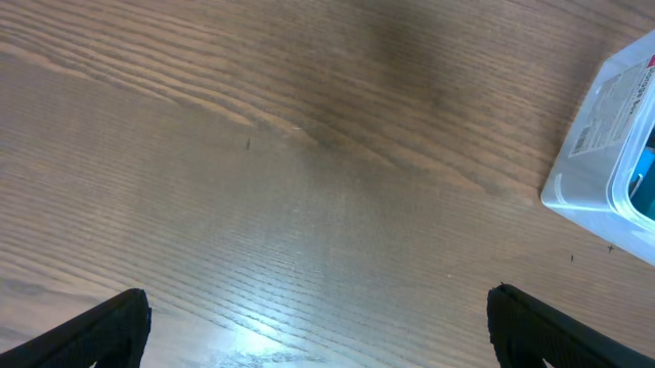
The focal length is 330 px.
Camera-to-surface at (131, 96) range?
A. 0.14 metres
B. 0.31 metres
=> B
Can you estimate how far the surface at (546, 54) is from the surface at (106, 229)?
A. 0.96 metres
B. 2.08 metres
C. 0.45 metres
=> C
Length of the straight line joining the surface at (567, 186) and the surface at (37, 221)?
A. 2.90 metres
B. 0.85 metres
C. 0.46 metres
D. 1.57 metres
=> C
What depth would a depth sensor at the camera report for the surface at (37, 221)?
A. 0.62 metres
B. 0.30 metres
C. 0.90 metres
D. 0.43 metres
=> B
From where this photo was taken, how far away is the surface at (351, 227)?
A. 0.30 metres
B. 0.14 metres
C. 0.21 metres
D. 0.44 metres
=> A
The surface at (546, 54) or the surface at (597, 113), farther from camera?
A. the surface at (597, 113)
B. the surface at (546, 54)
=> B
